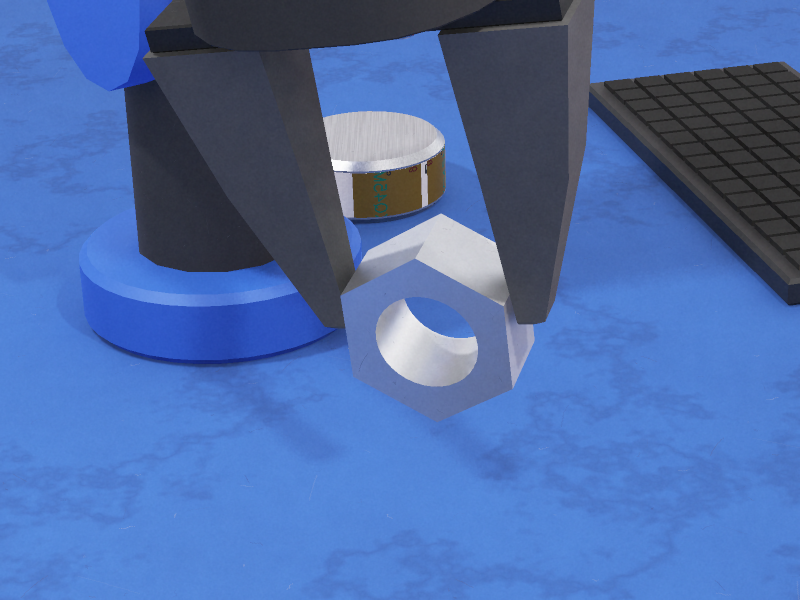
[INFO] the nut at <418, 351> depth from viewpoint: 481 millimeters
[INFO] distance the spot at pixel <794, 21> to the spot at pixel <298, 96>: 976 millimeters
[INFO] true distance the can at <385, 164> to the spot at pixel <267, 582>: 348 millimeters
[INFO] nearer item, the can at <385, 164> vs the spot at pixel <280, 14>: The spot at pixel <280, 14>
[INFO] depth at the spot at pixel <679, 315>: 968 millimeters
[INFO] the spot at pixel <431, 172> observed depth: 1084 millimeters
